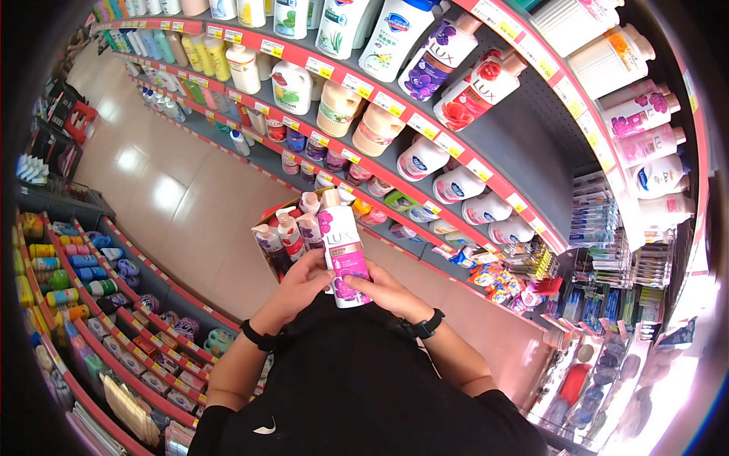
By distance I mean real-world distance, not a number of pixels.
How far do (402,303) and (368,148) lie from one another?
0.467m

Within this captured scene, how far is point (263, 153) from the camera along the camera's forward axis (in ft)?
3.809

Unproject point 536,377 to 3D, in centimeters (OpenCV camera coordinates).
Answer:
(204.2, 180.5, 184.4)

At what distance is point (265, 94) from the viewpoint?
591 mm

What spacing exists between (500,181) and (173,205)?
180.4 centimetres

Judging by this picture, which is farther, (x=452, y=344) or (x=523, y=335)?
(x=523, y=335)

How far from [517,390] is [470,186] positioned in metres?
2.991

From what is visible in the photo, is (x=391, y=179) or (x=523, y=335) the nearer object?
(x=391, y=179)

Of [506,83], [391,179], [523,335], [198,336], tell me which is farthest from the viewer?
[523,335]

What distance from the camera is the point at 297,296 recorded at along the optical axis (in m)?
0.352

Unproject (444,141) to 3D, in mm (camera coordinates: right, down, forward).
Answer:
(153, -178, 434)

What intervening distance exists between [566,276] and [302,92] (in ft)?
5.758

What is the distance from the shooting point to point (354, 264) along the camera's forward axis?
0.400m

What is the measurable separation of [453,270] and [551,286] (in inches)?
28.80

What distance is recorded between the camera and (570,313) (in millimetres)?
1191

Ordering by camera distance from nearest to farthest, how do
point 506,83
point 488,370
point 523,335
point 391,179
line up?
point 506,83 < point 488,370 < point 391,179 < point 523,335

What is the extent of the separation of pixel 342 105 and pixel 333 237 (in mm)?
336

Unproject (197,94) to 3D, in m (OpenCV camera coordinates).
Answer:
(-0.755, -0.592, 0.690)

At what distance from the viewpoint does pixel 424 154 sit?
0.583 meters

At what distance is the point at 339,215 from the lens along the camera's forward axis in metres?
0.409

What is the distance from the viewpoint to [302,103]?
1.863 ft

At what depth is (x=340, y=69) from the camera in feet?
1.207

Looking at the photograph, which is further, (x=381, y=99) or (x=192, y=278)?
(x=192, y=278)
